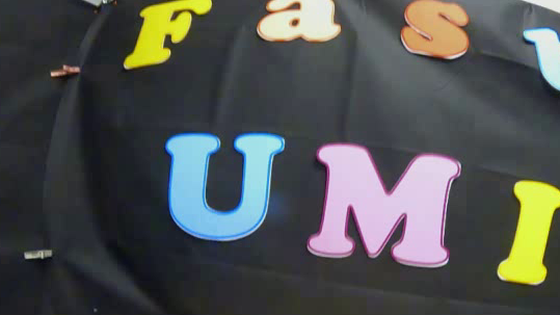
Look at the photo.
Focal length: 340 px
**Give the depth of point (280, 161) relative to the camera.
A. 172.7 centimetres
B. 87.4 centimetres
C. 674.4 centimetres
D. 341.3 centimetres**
B

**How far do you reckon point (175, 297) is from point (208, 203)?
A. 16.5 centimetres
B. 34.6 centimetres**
B

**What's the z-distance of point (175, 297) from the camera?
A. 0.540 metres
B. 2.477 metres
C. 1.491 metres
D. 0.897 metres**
D

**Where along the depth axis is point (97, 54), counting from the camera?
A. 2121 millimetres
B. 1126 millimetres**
B

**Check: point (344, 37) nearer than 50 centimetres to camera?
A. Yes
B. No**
B

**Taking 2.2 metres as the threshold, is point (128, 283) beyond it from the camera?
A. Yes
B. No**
B

